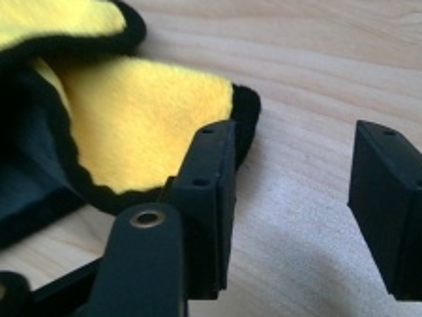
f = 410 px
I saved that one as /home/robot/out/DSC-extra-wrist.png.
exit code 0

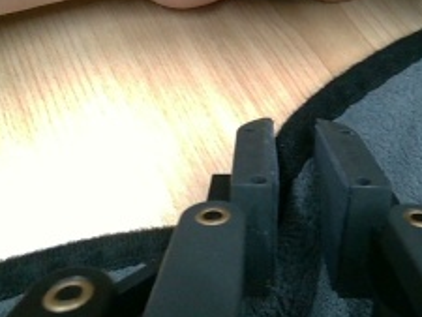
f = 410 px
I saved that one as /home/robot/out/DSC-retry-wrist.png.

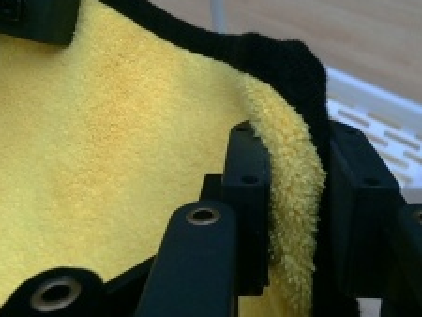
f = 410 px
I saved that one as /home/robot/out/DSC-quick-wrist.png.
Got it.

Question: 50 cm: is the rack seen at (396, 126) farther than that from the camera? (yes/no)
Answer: No.

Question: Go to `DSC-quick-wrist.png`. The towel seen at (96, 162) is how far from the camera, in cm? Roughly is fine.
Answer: 15 cm.

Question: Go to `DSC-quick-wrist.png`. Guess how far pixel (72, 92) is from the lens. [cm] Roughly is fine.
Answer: 17 cm.

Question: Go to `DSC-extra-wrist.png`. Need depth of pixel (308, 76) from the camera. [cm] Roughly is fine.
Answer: 16 cm.

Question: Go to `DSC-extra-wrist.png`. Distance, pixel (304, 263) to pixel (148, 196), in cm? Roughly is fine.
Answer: 5 cm.

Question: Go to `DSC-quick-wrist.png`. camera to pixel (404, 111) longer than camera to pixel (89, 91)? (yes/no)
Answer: Yes.

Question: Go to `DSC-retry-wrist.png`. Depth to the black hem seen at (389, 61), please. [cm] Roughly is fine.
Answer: 13 cm.

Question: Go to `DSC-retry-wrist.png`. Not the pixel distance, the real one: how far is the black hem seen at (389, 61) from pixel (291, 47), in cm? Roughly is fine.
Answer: 3 cm.

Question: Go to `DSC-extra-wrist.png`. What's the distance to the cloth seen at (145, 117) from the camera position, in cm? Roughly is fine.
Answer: 15 cm.

